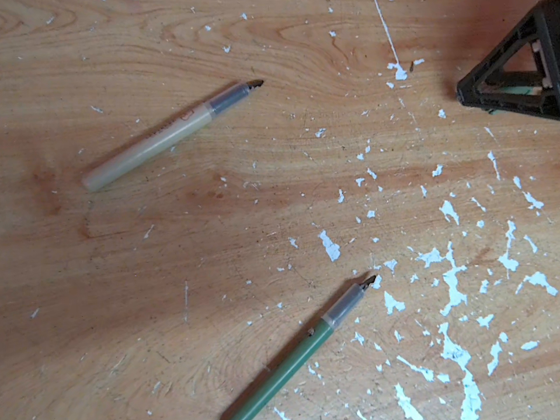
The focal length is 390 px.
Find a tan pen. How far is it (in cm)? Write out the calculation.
Pixel: (178, 128)
Edge pixels: (84, 186), (262, 80)
Size in pixels = sqrt((262 - 84)**2 + (186 - 80)**2) = 207 px
True size ~ 12.3 cm
Distance from the camera = focal length * true size / size in pixels = 390 * 12.3 / 207 = 23.2 cm
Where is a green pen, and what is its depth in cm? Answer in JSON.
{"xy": [334, 316], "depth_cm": 24.2}
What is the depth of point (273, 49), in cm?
27.4
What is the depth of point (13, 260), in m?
0.206
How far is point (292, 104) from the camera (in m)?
0.270
